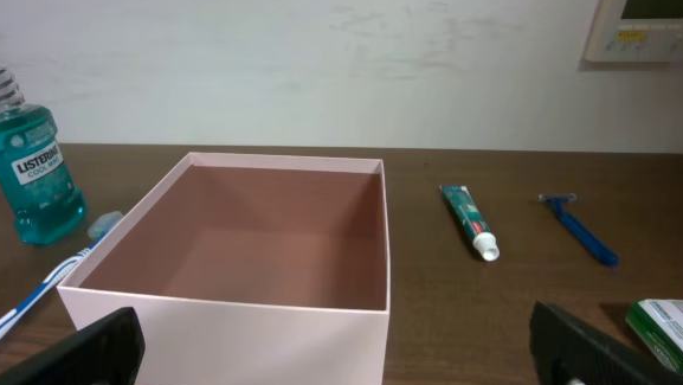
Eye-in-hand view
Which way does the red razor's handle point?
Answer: The razor is blue, not red, and its handle points toward the lower right.
Tell me which of the point at <552, 8> and the point at <604, 364> sits nearer to the lens.
Answer: the point at <604, 364>
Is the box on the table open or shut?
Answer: The box is open at the top.
Checking: how far is the white wall panel @ <657, 18> from my camera right now?
Answer: about 515 mm
checking depth order, the point at <313, 346> or the point at <26, 74> nearer the camera?
Answer: the point at <313, 346>
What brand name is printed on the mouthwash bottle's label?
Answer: Listerine
